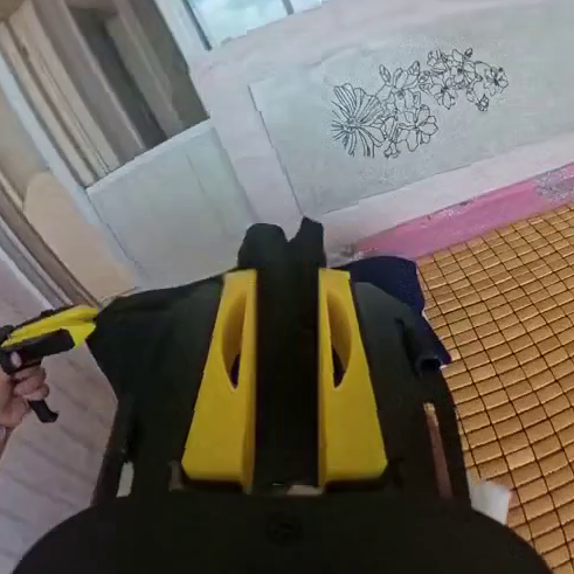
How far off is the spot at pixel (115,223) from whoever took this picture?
855 millimeters
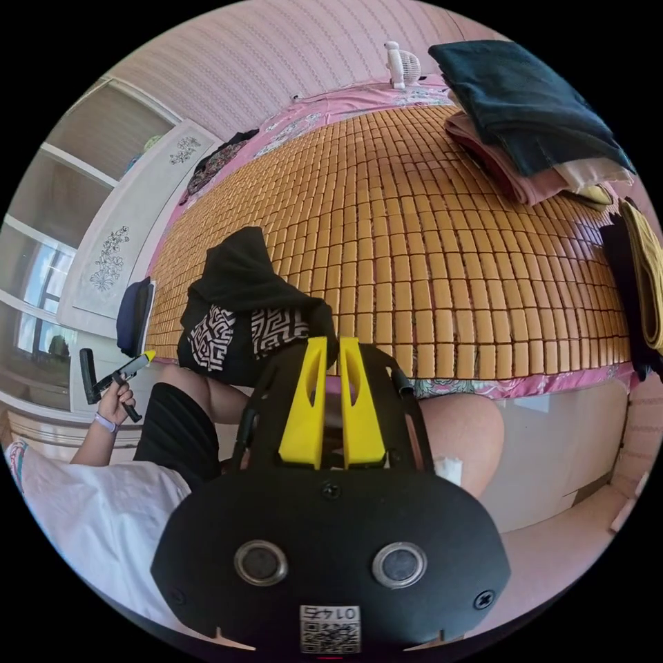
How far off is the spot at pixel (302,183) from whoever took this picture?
368 millimeters
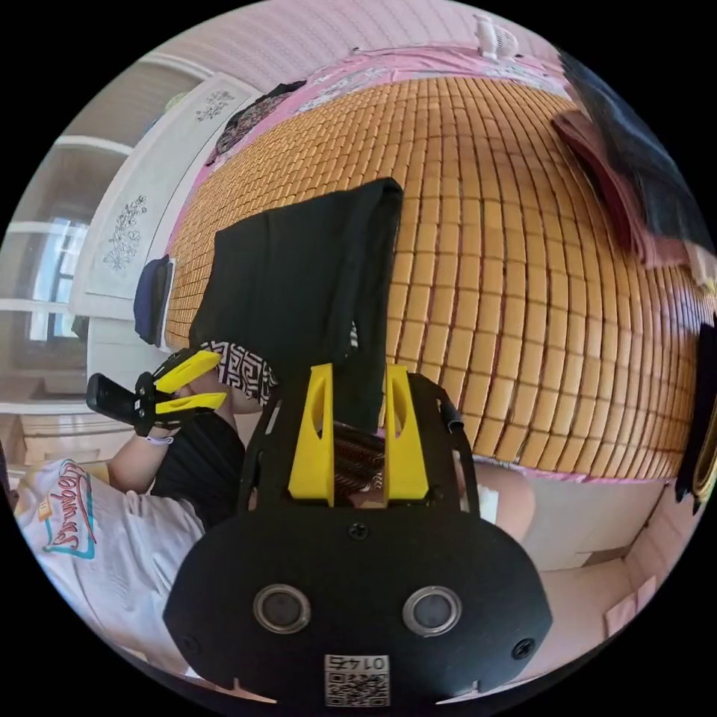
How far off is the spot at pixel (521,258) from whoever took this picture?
152 millimeters
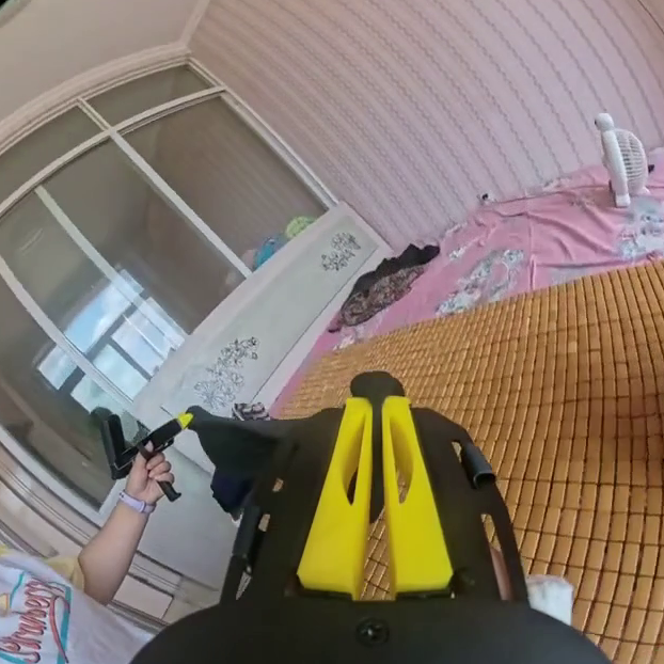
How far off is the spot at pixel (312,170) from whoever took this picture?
2048 millimeters
